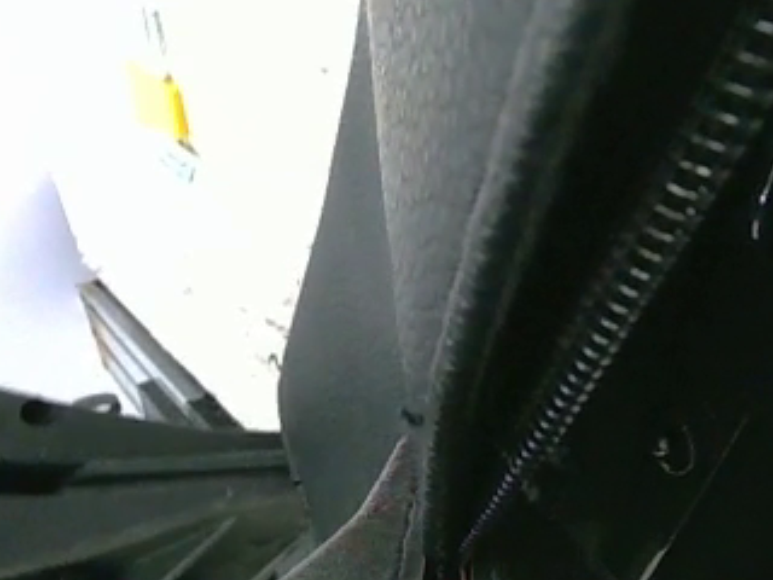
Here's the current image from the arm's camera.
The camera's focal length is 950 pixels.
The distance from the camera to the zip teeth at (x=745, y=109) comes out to 7 centimetres.
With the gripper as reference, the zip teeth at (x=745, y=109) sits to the right.
